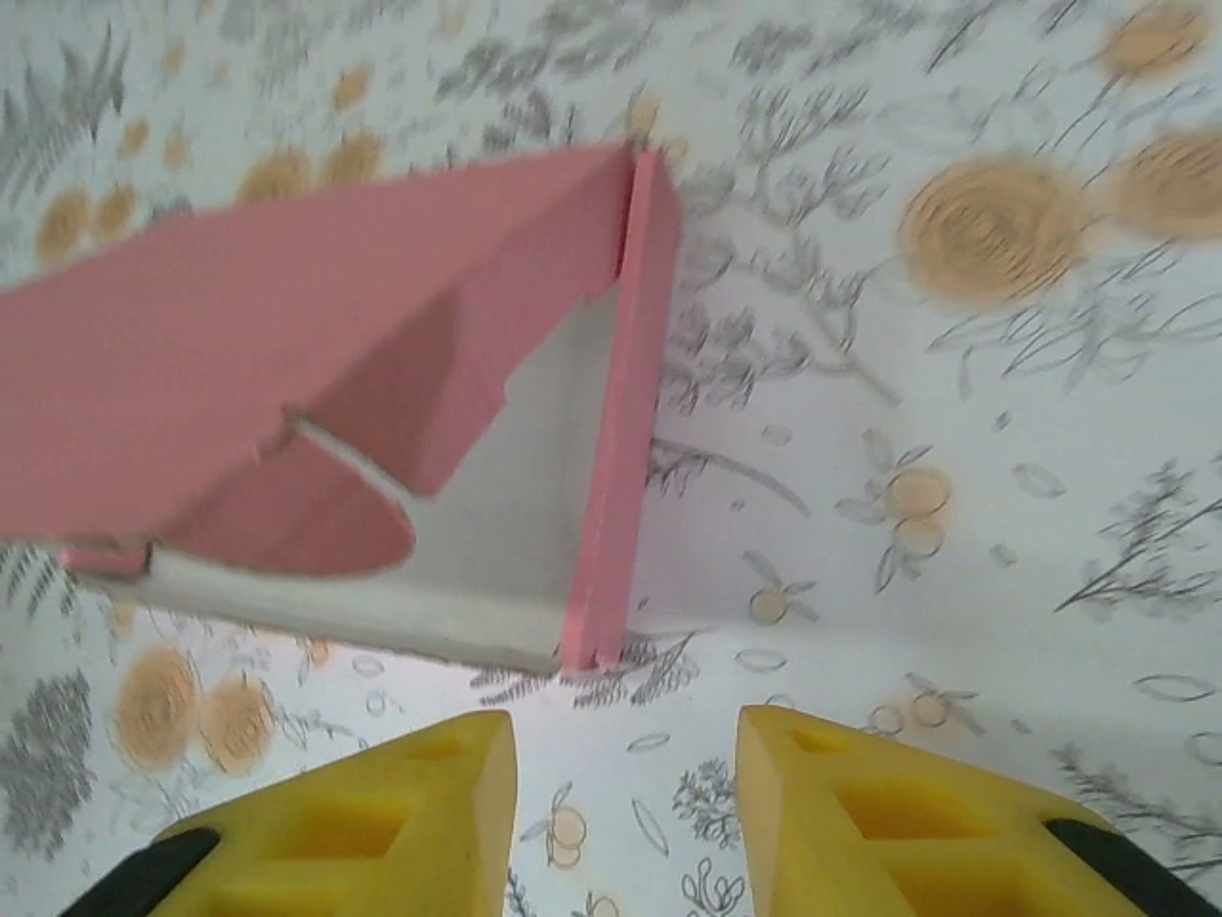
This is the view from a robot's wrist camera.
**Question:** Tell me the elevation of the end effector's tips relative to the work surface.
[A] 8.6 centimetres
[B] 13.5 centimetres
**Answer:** A

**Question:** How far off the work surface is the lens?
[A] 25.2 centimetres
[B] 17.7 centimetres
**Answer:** B

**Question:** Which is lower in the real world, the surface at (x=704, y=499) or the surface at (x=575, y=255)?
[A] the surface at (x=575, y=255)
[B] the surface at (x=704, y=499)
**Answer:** B

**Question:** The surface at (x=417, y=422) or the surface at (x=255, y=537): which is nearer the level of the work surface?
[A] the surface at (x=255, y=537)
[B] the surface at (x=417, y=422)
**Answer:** B

